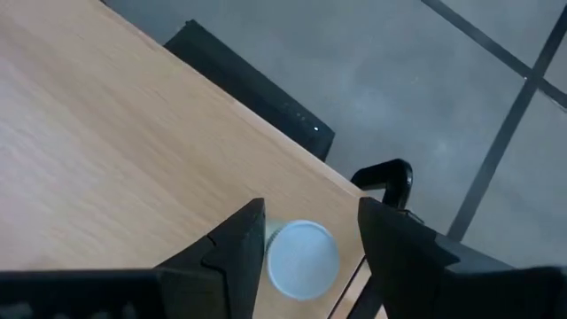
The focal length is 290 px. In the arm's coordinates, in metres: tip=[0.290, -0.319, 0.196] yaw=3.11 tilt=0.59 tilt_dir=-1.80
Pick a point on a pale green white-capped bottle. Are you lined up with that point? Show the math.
Pale green white-capped bottle: at (302, 257)
Spot straight below the gripper: (295, 212)
Error right in the picture ≈ -0.006 m, after correcting for the viewing angle (in raw pixels, the point is right of the landing spot)
Error up in the picture ≈ -0.017 m
Picture right, in the arm's axes = (cos(yaw), sin(yaw)) = (cos(3.11), sin(3.11)) = (-1.000, 0.032)
Picture up, in the arm's axes = (-sin(yaw), cos(yaw)) = (-0.032, -1.000)
Move = error right * picture right + error up * picture up = -0.006 * (-1.000, 0.032) + (-0.017) * (-0.032, -1.000) = (0.007, 0.017) m
Goal = tip + move = (0.290, -0.319) + (0.007, 0.017) = (0.297, -0.302) m
Length of the move = sqrt(0.007^2 + 0.017^2) = 0.018 m
Lined up (within 0.02 m)? 0.018 < 0.02, so yes
